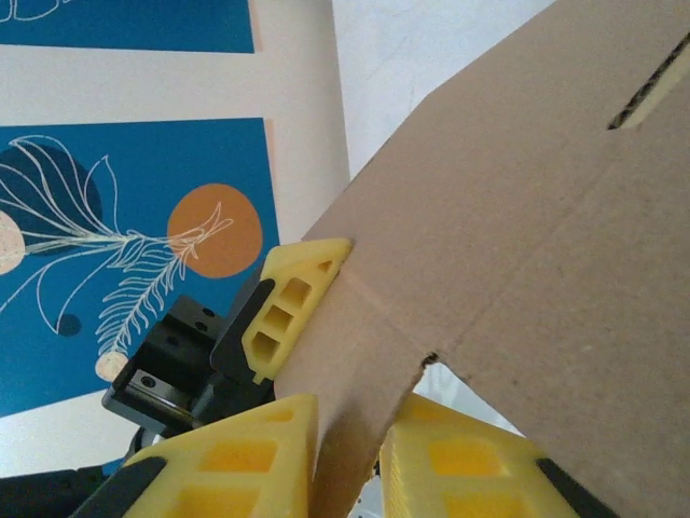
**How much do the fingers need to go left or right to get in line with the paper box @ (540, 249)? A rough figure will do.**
right by 34 millimeters

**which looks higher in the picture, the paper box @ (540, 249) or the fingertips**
the paper box @ (540, 249)

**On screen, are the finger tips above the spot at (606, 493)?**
yes

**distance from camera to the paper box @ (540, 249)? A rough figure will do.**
76 millimeters

